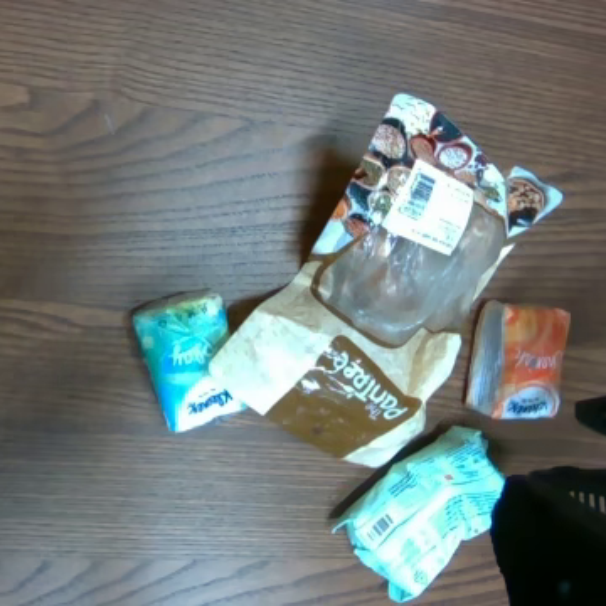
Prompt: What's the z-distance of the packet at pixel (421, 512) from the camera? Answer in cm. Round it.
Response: 36 cm

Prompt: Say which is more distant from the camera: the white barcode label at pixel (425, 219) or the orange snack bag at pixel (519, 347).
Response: The orange snack bag

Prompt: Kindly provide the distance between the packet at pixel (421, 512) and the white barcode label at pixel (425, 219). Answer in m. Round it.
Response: 0.19 m

